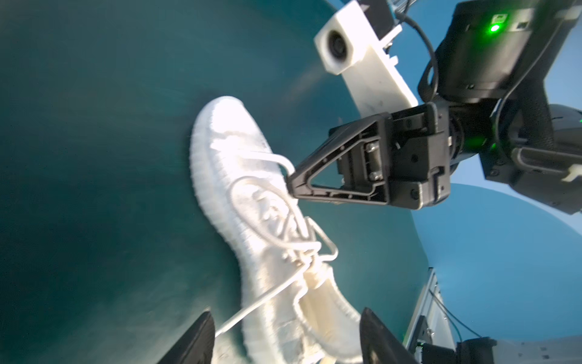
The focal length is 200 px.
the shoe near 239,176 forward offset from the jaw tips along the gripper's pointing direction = 10 centimetres.
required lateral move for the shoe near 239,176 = Left.
